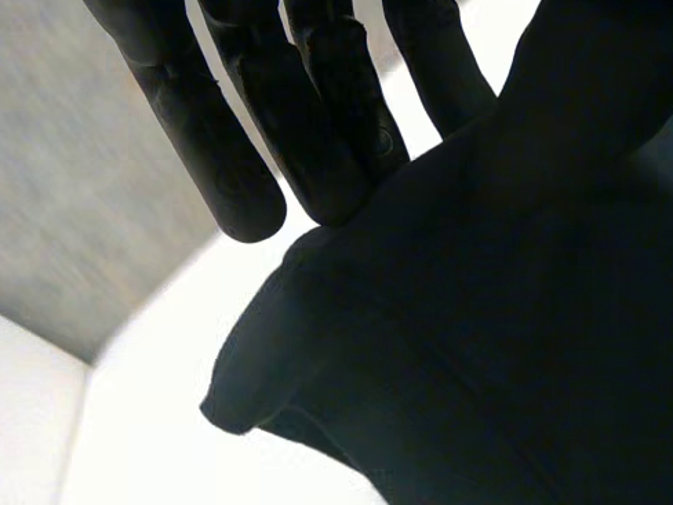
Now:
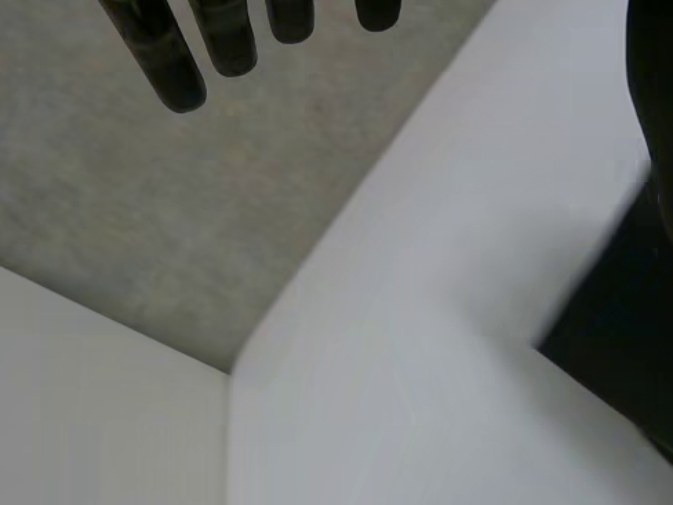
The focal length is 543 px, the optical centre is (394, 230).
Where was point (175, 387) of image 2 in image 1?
[13, 378]
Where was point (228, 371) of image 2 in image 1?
[89, 362]
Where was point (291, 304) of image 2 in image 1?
[185, 292]
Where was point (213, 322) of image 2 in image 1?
[80, 299]
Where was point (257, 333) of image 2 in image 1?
[135, 320]
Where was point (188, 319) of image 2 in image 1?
[47, 292]
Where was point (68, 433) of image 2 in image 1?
out of view
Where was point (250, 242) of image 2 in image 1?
[145, 209]
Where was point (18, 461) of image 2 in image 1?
out of view
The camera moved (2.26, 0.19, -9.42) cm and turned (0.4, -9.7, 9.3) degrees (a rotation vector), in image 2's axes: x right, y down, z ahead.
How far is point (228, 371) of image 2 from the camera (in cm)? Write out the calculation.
In image 1: (89, 362)
Lens distortion: small
Corrected for the turn = (89, 362) rotated by (-0.4, 9.7, -9.3) degrees = (223, 394)
Disparity in y = 394 - 371 = 23 px
Pixels from centre = 394 - 230 = 164 px
Depth = (focal length · move down - pixels from centre · move ahead) / disparity = (543 · 0.19 - 164 · (-9.42)) / 23 = (103.17 - (-1544.88)) / 23 = 1648.05 / 23 = 71.7 cm
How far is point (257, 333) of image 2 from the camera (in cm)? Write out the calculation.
In image 1: (135, 320)
Lens distortion: small
Corrected for the turn = (135, 320) rotated by (-0.4, 9.7, -9.3) degrees = (256, 350)
Disparity in y = 350 - 333 = 17 px
Pixels from centre = 350 - 230 = 120 px
Depth = (focal length · move down - pixels from centre · move ahead) / disparity = (543 · 0.19 - 120 · (-9.42)) / 17 = (103.17 - (-1130.4)) / 17 = 1233.57 / 17 = 72.6 cm
